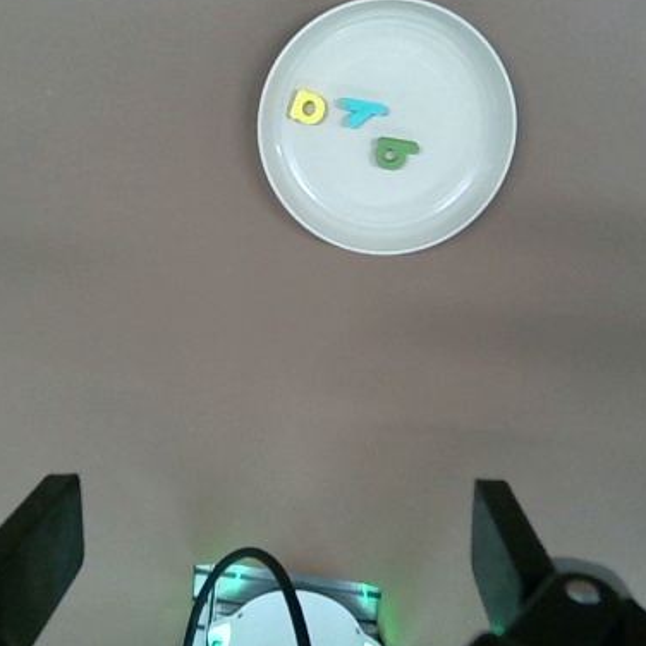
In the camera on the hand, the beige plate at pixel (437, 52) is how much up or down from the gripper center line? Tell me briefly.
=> A correction of 6.7 inches up.
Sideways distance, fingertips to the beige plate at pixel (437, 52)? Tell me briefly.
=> About 3.9 inches to the right.
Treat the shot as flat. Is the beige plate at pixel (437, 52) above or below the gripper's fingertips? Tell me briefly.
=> In the shot, the beige plate at pixel (437, 52) is above the gripper's fingertips.
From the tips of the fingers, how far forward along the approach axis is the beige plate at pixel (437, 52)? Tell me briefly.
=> Something like 14.3 inches.
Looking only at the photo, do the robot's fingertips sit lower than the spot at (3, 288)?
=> Yes.
